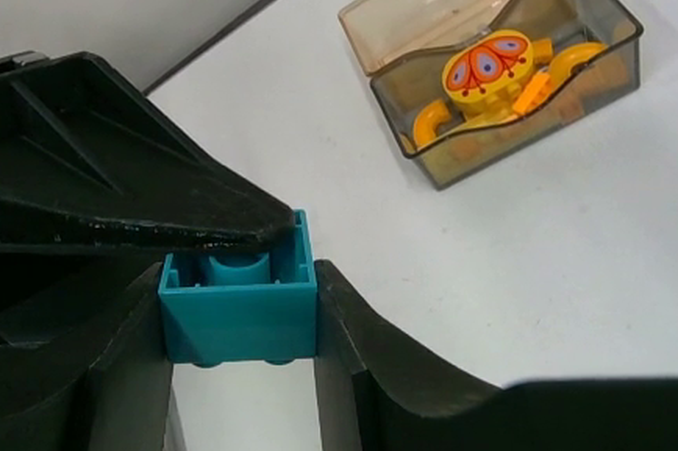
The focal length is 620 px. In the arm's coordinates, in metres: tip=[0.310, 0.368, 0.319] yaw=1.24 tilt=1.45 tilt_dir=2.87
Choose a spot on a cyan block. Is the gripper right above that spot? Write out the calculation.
Cyan block: at (235, 308)
Going straight down, the gripper lands at: (245, 274)
Offset right in the image ≈ 0.008 m
Offset up in the image ≈ -0.016 m
Image right, in the arm's axes = (cos(yaw), sin(yaw)) = (cos(1.24), sin(1.24)) = (0.325, 0.946)
Image up, in the arm's axes = (-sin(yaw), cos(yaw)) = (-0.946, 0.325)
Move = offset right × image right + offset up × image up = 0.008 × (0.325, 0.946) + (-0.016) × (-0.946, 0.325) = (0.018, 0.002) m
New position = tip + move = (0.310, 0.368) + (0.018, 0.002) = (0.328, 0.370) m
Distance to move = √(0.018² + 0.002²) = 0.018 m
Lined up (within 0.02 m)? 0.018 < 0.02, so yes
